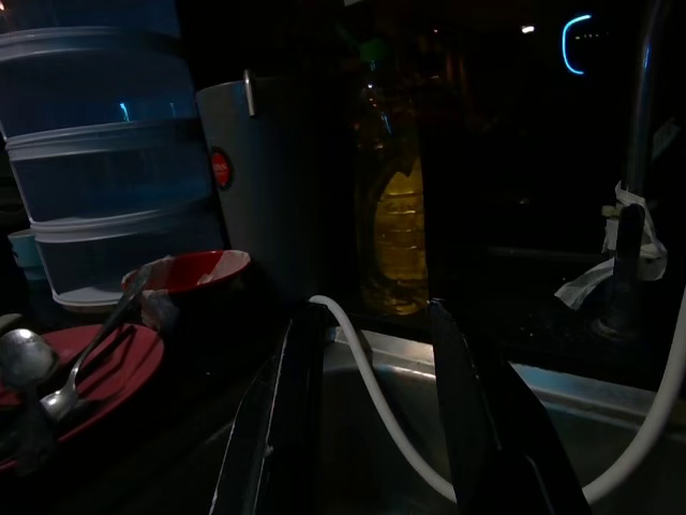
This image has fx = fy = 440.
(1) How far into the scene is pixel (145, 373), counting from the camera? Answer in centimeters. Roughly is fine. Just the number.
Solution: 35
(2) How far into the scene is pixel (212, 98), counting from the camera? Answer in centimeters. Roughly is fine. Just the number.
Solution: 46
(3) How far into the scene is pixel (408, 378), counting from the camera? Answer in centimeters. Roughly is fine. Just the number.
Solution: 41
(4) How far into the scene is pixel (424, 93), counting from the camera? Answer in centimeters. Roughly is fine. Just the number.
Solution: 46
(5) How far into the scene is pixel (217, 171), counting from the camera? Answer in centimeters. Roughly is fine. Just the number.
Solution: 50
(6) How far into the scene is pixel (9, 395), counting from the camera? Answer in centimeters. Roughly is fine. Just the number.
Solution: 36
